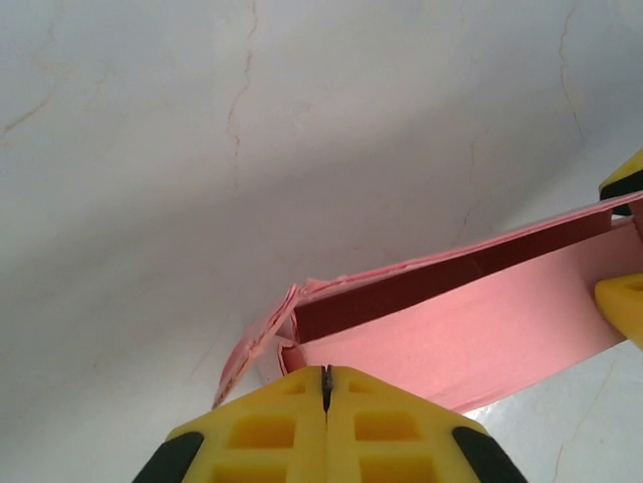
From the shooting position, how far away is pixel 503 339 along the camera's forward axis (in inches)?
5.22

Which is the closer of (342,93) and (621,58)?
(342,93)

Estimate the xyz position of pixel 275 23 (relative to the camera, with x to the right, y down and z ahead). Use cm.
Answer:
(-3.2, -15.1, 27.3)

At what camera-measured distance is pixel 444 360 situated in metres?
0.126

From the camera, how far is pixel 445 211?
0.852 ft

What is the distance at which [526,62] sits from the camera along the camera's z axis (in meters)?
0.320

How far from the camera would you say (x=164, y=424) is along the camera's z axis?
0.188 meters

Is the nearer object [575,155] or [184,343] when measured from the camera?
[184,343]

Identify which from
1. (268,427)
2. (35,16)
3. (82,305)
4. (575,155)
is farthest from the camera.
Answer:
(575,155)

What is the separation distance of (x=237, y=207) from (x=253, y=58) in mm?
106

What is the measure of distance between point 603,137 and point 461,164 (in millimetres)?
139

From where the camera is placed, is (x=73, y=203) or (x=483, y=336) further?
(x=73, y=203)

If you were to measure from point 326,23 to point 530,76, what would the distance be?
0.171 m

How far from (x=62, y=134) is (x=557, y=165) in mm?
330

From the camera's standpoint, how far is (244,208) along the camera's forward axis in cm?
22.9

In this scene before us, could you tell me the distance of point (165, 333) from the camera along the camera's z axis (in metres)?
0.200

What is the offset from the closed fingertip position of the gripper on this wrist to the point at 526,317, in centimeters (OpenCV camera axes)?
(6.9, -0.8, 4.2)

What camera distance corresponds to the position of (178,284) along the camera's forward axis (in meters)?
0.208

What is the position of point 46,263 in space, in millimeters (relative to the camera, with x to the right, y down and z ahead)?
(-138, 11, 197)

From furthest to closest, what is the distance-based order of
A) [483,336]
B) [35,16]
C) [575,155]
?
[575,155] → [35,16] → [483,336]

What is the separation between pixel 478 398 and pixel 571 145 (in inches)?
10.17

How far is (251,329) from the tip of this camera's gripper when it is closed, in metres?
0.117

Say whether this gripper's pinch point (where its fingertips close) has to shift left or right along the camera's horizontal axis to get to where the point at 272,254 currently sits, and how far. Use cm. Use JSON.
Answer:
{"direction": "left", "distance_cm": 2.9}

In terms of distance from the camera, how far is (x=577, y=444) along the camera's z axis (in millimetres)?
233

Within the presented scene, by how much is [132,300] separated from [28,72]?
0.146m

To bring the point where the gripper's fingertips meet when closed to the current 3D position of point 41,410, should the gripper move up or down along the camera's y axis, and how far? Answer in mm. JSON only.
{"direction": "down", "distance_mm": 42}

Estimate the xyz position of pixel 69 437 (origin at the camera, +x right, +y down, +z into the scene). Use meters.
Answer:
(-0.115, 0.089, 0.178)
